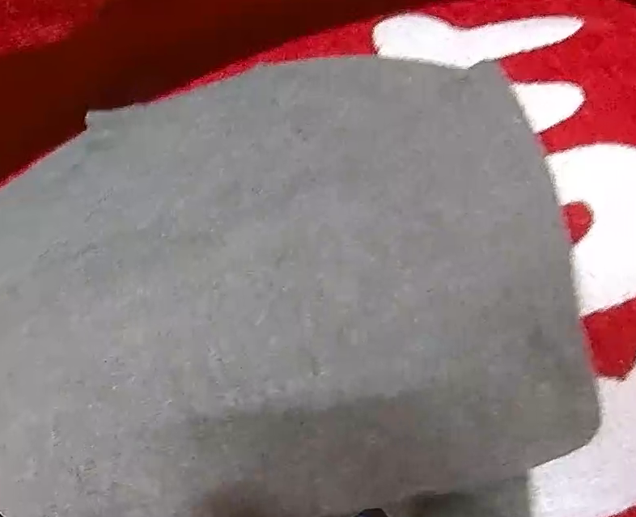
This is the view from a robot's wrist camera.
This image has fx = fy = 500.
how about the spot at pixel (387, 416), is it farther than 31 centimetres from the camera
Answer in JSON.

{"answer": false}

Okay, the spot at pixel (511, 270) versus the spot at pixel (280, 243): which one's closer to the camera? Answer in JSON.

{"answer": "spot at pixel (511, 270)"}

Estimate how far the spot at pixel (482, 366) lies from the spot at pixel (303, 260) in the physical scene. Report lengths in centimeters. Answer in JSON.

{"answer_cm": 7.7}

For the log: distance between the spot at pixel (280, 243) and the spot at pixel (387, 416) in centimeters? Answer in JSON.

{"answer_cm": 7.9}

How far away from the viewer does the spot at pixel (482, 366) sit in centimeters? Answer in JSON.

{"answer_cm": 15.2}

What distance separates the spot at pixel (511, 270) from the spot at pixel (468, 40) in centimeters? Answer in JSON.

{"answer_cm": 13.6}

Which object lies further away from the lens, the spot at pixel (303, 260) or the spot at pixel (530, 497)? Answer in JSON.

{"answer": "spot at pixel (303, 260)"}

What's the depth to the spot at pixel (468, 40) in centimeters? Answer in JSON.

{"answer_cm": 23.4}

